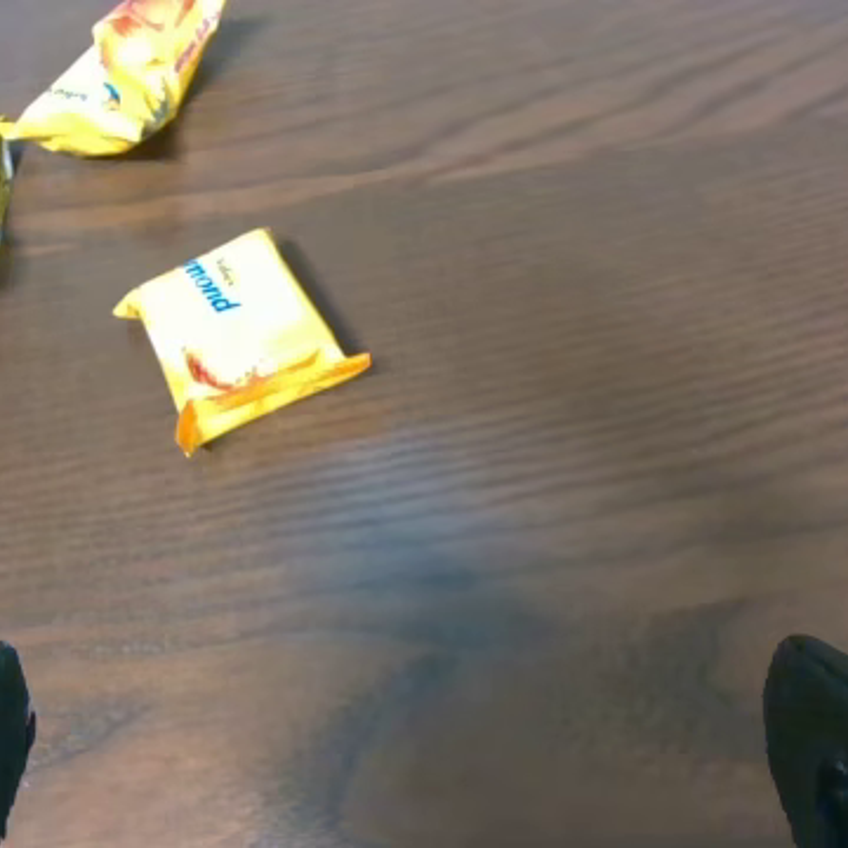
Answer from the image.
Which direction, right or left, do you sweep the yellow Le-mond packet at (241,338) to get it closer to the gripper, as the camera sees it?
Answer:
Right
Without any mirroring error, which side of the gripper does the yellow Le-mond packet at (241,338) show up on in the camera image, left or right?
Answer:
Left
